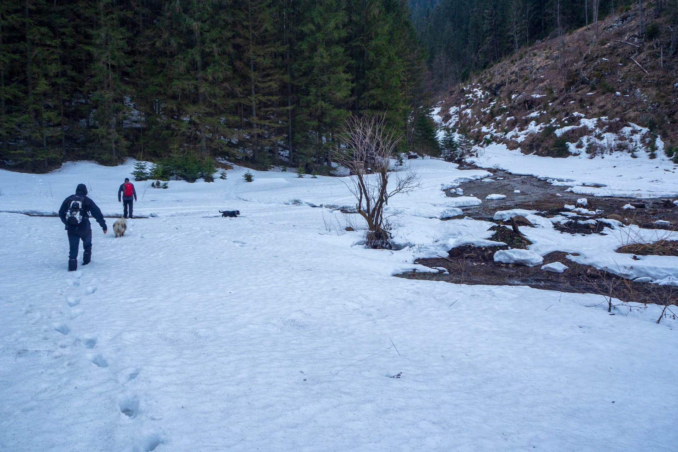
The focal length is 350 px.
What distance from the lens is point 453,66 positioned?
2544 inches

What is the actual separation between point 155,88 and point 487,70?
49.7 metres

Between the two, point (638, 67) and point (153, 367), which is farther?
point (638, 67)

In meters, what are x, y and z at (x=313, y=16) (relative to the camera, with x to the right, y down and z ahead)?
(-1.86, -15.41, 25.58)

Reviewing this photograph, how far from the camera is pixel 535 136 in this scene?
3500 cm

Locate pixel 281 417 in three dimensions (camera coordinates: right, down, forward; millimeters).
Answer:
(-480, 1601, 2908)

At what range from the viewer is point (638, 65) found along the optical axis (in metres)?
32.8

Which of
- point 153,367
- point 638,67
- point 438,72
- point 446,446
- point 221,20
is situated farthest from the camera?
point 438,72

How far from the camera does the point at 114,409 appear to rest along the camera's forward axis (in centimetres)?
291

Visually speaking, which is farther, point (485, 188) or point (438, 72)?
point (438, 72)

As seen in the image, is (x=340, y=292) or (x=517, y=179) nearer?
(x=340, y=292)

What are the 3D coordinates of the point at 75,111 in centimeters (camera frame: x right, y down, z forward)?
(-2105, -912, 2778)

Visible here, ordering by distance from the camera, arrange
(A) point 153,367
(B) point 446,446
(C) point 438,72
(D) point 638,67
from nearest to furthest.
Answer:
1. (B) point 446,446
2. (A) point 153,367
3. (D) point 638,67
4. (C) point 438,72

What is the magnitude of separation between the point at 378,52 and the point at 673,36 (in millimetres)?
26866

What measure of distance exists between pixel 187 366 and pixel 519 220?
10999mm

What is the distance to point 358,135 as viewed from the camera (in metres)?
10.3

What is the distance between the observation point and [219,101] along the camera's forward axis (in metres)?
25.5

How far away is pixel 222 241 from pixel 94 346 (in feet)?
20.6

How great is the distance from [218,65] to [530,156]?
28.2 m

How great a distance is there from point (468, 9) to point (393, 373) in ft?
289

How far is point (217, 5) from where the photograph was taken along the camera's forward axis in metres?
25.7

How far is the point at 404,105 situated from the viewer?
31.7 m

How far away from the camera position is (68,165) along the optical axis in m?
24.5
